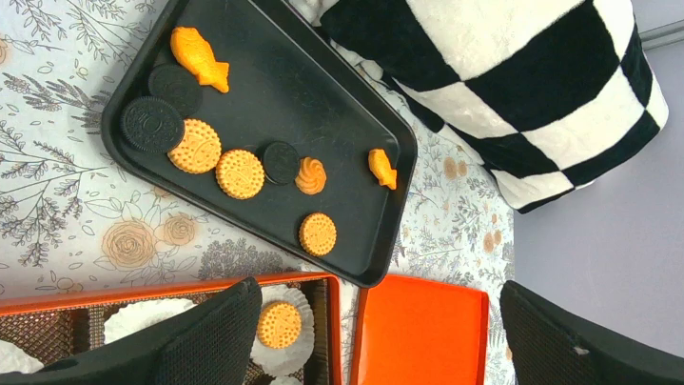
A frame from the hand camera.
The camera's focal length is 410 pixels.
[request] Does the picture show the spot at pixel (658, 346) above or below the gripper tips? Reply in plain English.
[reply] In the picture, the spot at pixel (658, 346) is below the gripper tips.
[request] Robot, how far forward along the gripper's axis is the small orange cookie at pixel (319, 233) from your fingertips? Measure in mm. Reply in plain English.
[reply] The small orange cookie at pixel (319, 233) lies ahead of the gripper tips, along the gripper axis, by 218 mm.
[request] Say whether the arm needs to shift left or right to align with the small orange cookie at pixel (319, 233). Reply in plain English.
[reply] Horizontally, the small orange cookie at pixel (319, 233) is offset from the gripper to the left.
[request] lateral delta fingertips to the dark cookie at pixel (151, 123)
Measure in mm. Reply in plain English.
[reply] The lateral shift required before the jaws line up with the dark cookie at pixel (151, 123) is 189 mm to the left.
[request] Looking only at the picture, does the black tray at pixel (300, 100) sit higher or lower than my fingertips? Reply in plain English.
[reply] The black tray at pixel (300, 100) is higher in the picture.
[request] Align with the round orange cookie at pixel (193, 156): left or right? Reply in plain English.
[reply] To center on the round orange cookie at pixel (193, 156), the arm must translate left.
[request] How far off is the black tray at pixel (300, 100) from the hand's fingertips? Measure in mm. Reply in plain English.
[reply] Measured from the fingertips, the black tray at pixel (300, 100) is 370 mm away.
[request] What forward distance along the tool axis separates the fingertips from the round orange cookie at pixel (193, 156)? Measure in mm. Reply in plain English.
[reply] Ignoring sideways offset, the round orange cookie at pixel (193, 156) is ahead of the fingertips along the gripper's axis by 201 mm.
